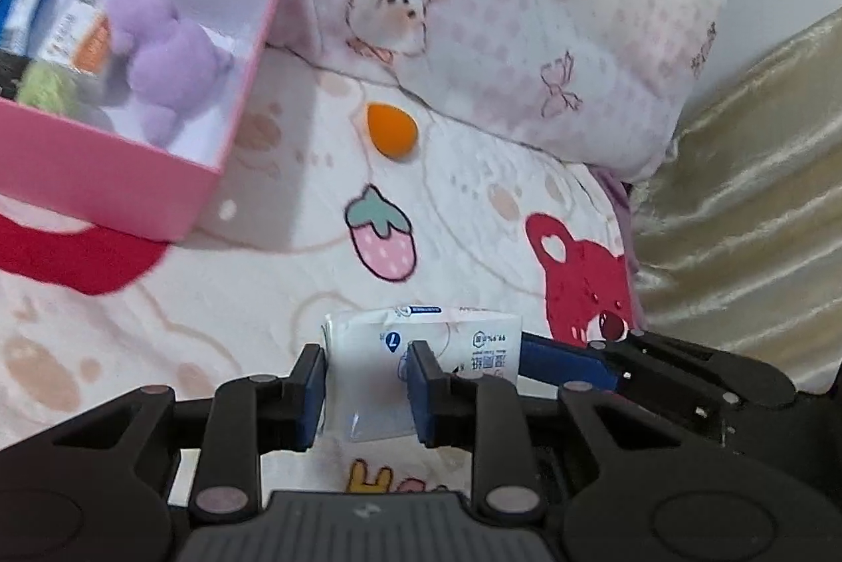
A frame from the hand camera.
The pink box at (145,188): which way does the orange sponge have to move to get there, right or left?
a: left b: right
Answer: a
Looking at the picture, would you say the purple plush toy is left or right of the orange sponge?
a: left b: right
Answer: a
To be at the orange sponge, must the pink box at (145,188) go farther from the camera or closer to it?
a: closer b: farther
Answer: b
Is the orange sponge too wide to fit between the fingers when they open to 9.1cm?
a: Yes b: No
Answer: b
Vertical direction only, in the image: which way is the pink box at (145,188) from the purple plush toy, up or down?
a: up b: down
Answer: b
